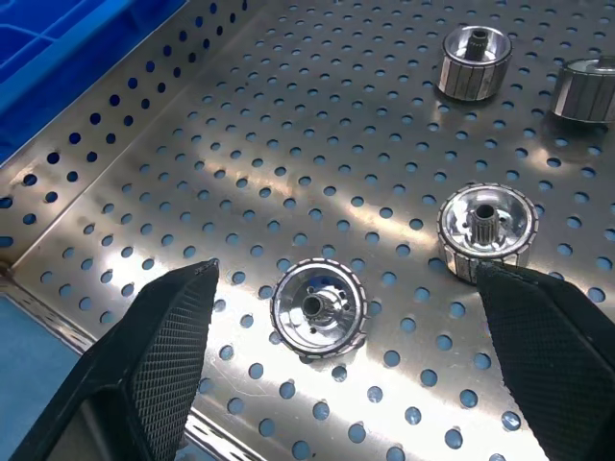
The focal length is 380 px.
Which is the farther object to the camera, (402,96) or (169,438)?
(402,96)

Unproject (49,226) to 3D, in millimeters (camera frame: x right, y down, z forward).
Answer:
(-152, -2, 228)

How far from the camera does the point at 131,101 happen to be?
0.803 feet

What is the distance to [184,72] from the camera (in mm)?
275

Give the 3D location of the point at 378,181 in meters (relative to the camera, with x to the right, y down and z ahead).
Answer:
(0.044, -0.028, 0.219)

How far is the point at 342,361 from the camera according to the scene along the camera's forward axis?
0.171m

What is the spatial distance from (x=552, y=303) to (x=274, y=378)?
12.8 centimetres

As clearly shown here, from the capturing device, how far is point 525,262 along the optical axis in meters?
0.169

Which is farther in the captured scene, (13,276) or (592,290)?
(13,276)

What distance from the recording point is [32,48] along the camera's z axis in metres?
0.250

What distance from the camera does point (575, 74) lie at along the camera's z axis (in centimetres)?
19.7

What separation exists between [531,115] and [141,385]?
0.830 feet

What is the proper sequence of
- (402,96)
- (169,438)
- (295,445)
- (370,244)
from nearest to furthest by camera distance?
(169,438) < (295,445) < (370,244) < (402,96)

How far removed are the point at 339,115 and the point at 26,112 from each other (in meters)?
0.178

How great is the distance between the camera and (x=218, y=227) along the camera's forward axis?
0.216 metres

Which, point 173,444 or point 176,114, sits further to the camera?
point 176,114

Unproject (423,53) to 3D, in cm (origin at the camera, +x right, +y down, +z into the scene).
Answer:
(8.6, -12.5, 26.9)

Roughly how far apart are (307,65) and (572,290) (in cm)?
24.7

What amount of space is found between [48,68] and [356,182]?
17.7 cm

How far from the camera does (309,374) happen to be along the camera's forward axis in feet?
0.557

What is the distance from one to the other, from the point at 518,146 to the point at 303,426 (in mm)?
190

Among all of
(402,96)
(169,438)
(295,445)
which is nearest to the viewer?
(169,438)

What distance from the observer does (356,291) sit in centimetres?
15.5
